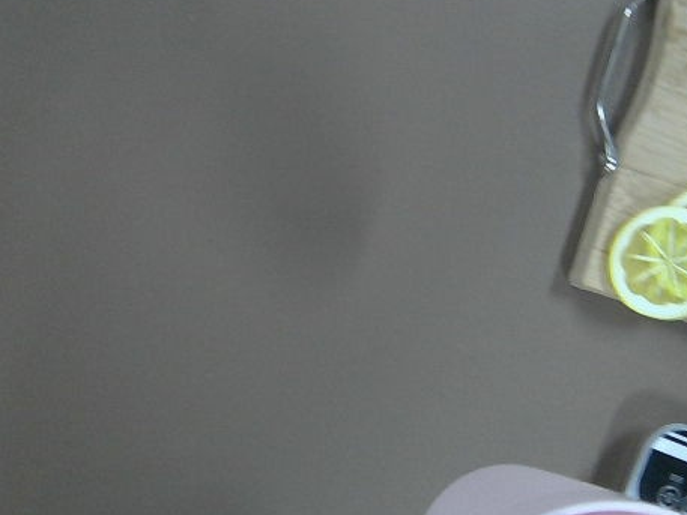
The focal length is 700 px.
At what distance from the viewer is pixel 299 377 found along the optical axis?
0.349 meters

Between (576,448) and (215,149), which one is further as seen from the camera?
(576,448)

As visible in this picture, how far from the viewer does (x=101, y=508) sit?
34.0cm

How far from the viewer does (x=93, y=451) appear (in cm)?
33.9

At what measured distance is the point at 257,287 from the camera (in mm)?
346

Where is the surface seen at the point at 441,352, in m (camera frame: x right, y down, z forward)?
(0.050, 0.049, 0.357)

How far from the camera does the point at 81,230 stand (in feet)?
1.107

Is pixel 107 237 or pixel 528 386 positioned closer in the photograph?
pixel 107 237

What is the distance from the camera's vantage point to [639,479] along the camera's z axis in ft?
1.142

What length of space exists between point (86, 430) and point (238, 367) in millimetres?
77

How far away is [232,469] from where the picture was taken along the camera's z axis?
34.6 centimetres

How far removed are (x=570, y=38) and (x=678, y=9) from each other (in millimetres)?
55

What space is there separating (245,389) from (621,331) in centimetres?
20.0

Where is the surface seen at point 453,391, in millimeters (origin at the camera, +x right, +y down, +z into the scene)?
(57, 69, 358)

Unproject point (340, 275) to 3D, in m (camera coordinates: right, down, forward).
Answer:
(-0.001, 0.009, 0.351)

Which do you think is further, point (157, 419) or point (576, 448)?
point (576, 448)

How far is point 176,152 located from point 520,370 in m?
0.206

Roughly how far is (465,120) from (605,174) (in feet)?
0.253

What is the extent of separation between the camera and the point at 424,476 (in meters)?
0.357

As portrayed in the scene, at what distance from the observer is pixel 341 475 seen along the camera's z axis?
1.155 feet

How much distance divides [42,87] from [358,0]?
0.511 ft
